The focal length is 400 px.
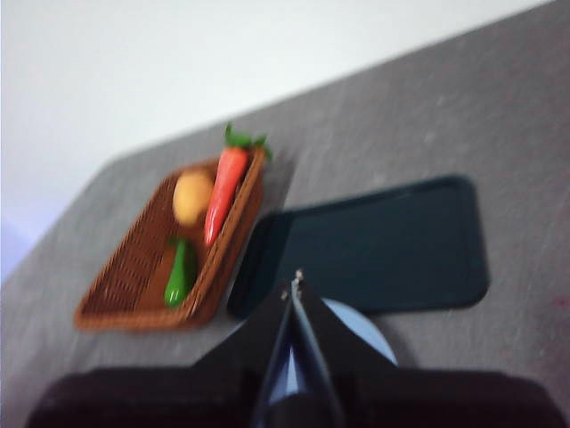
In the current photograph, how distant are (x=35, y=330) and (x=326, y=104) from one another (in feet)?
1.941

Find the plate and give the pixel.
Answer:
[357, 330]

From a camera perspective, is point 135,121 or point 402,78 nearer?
point 402,78

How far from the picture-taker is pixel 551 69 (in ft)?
1.582

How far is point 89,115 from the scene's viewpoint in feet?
3.072

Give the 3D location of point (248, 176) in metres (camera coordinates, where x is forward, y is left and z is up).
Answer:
(0.519, 0.057, 0.046)

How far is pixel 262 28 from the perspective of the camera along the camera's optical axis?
0.718 metres

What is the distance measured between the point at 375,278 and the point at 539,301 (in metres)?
0.135

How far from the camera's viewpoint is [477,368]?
0.965 ft

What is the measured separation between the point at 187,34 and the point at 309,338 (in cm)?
77.9

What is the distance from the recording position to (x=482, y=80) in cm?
53.4

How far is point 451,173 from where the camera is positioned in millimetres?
442

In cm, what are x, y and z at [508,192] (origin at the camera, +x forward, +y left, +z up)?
(39.0, -20.9, 2.0)

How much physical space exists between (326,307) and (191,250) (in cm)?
44.4

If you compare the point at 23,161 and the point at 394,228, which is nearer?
the point at 394,228

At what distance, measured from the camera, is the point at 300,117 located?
71.1 centimetres

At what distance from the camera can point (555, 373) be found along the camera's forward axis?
0.884 ft

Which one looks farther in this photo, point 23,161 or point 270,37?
point 23,161
